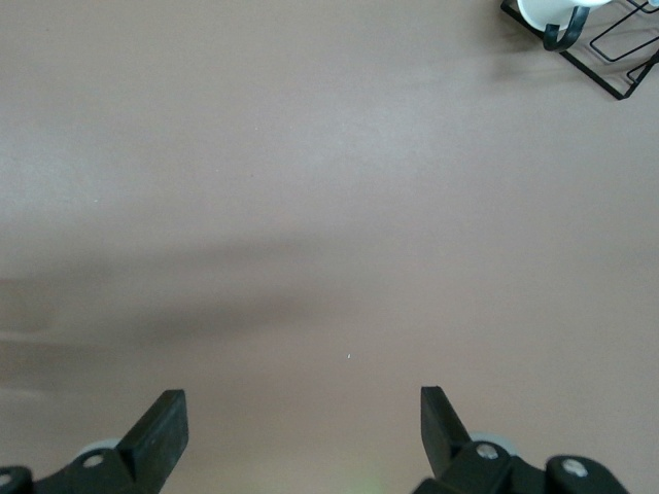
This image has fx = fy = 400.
[request] Find the real distance, not the image one, between the spot at (617, 37) and the spot at (596, 104). [meters]
[reply] 0.089 metres
[request] how far between the spot at (179, 169) and the spot at (270, 39)
[meters]
[reply] 0.220 metres
[request] Give me the depth of the spot at (609, 15). [meters]
[reply] 0.543 metres
